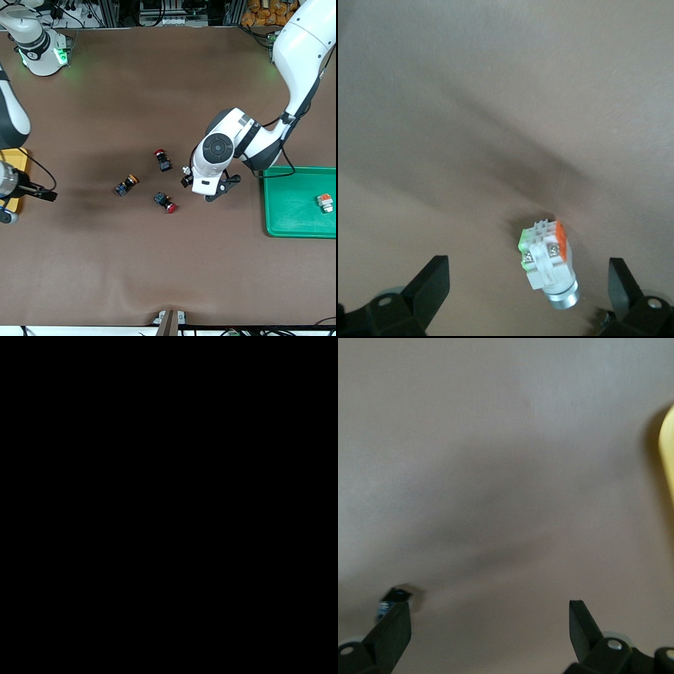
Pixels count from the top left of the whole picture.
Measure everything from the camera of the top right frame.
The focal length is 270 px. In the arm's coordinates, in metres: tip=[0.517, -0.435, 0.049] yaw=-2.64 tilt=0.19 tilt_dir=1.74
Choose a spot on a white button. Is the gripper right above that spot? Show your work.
White button: at (548, 262)
Spot straight below the gripper: (533, 254)
Error right in the image ≈ 0.010 m
Error up in the image ≈ -0.007 m
Image right, in the arm's axes = (cos(yaw), sin(yaw)) = (cos(-2.64), sin(-2.64)) = (-0.877, -0.481)
Image up, in the arm's axes = (-sin(yaw), cos(yaw)) = (0.481, -0.877)
Move = error right · image right + error up · image up = 0.010 · (-0.877, -0.481) + (-0.007) · (0.481, -0.877) = (-0.012, 0.001) m
Target = tip + move = (0.517, -0.435) + (-0.012, 0.001) = (0.505, -0.434) m
Length of the move = √((-0.012)² + 0.001²) = 0.012 m
Lined up (within 0.02 m)? 0.012 < 0.02, so yes
